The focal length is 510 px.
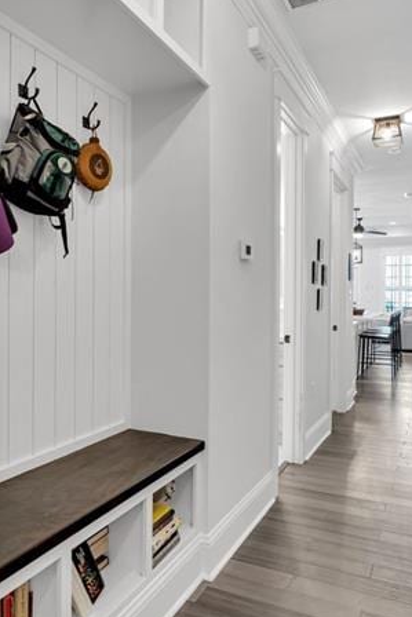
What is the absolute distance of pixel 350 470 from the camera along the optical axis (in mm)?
3579

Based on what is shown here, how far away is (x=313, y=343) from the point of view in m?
4.00

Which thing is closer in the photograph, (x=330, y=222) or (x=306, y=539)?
(x=306, y=539)

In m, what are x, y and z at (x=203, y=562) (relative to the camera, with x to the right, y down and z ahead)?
(-0.02, 1.06, 2.13)

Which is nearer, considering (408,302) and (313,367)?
(313,367)

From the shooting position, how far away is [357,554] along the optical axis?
7.93ft

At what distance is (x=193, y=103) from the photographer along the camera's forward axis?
6.88 feet

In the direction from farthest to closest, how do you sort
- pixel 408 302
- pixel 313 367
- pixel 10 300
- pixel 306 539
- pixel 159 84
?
pixel 408 302
pixel 313 367
pixel 306 539
pixel 159 84
pixel 10 300

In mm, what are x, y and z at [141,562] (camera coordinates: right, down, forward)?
(-230, 889, 1770)

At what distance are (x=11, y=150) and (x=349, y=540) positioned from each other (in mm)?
2321

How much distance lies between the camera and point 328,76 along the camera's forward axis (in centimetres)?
363

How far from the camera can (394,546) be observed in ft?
8.24

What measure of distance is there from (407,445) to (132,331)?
2.93m

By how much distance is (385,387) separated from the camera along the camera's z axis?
6.91 meters

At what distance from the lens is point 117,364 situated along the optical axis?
2174 millimetres

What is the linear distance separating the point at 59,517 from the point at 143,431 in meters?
0.83

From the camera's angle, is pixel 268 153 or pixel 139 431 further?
pixel 268 153

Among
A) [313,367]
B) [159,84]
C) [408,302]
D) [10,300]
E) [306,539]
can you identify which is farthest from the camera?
[408,302]

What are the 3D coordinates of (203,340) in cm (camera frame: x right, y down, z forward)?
(-2, 13, 209)

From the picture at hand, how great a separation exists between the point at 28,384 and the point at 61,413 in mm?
217

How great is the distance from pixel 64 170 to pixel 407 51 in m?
2.67

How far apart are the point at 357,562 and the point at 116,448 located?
1248 millimetres

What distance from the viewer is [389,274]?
14.7 metres
